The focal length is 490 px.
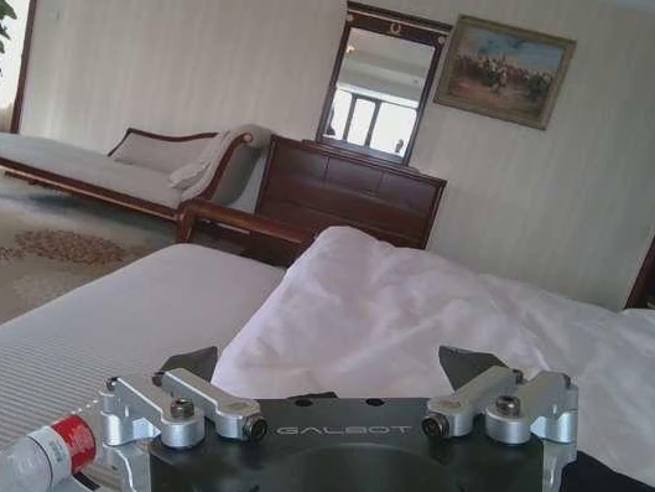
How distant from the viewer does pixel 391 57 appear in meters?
3.420

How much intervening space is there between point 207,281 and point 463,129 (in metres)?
2.694

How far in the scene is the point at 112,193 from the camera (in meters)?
2.998

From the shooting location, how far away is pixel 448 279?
1.316 m

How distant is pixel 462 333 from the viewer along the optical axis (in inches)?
35.80

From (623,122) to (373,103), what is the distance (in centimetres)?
170.8

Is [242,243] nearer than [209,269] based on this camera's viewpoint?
No

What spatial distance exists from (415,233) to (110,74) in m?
2.557

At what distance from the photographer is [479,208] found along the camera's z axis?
358.8 cm

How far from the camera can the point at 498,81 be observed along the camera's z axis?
3427 mm

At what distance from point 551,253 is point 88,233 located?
314.3cm

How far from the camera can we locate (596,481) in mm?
493

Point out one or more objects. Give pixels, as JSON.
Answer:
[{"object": "clear plastic bottle", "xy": [11, 475]}]

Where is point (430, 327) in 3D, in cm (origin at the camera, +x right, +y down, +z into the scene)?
(18.3, 14.6, 88.3)

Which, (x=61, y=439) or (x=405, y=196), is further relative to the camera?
(x=405, y=196)

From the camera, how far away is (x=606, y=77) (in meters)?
3.381

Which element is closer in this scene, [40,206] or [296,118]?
[40,206]

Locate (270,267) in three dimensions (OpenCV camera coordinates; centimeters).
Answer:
(-19.7, 7.2, 167.5)
